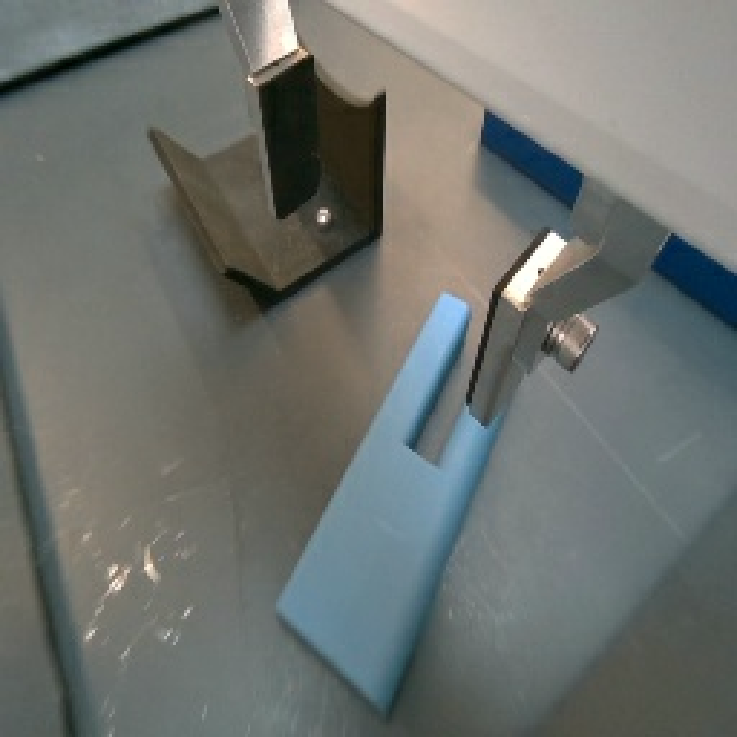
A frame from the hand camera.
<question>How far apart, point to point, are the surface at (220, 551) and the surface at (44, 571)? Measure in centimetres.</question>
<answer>8.0 cm</answer>
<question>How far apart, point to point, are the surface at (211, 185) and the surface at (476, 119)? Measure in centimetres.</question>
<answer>21.0 cm</answer>
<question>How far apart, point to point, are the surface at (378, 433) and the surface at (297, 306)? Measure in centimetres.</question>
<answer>9.3 cm</answer>
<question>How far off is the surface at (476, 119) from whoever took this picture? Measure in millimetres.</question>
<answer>359 mm</answer>
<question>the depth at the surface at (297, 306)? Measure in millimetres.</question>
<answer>273 mm</answer>
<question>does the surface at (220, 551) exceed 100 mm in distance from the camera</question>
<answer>yes</answer>
